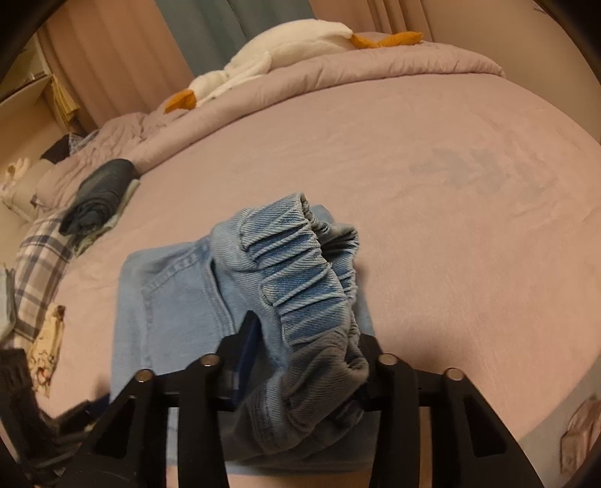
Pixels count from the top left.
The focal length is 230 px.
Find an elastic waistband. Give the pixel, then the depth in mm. (300, 270), 96 millimeters
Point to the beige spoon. Not in this picture.
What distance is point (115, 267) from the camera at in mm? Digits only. 293
